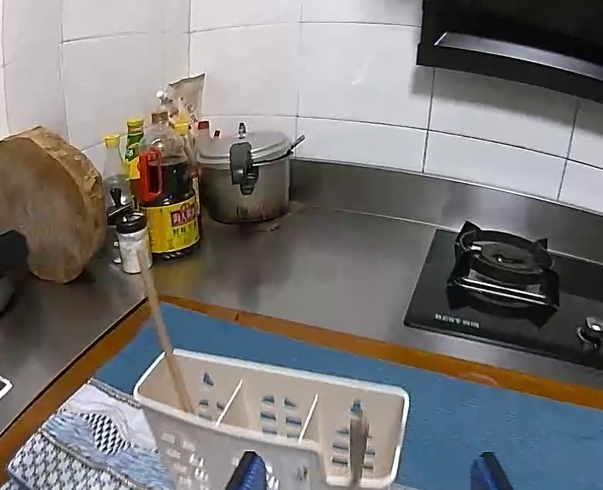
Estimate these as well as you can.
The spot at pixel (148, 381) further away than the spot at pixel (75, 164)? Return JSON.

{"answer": false}

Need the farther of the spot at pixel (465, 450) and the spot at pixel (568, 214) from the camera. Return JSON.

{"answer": "spot at pixel (568, 214)"}

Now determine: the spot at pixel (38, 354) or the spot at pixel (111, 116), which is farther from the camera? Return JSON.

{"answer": "spot at pixel (111, 116)"}

